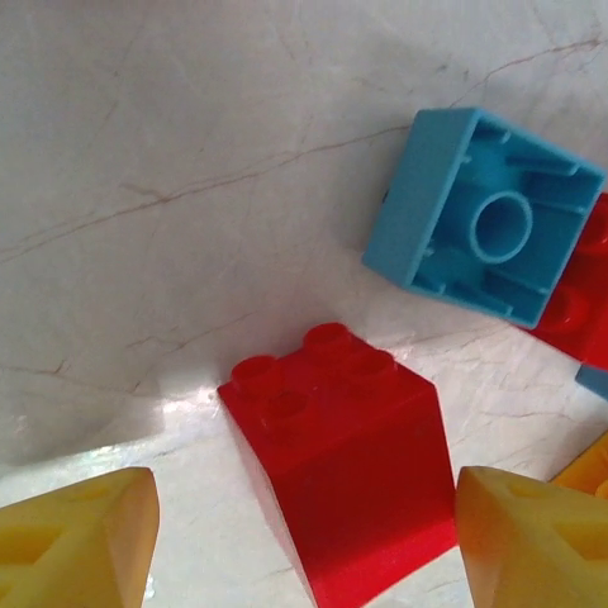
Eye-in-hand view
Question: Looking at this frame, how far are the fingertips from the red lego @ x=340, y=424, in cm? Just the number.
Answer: 2.0

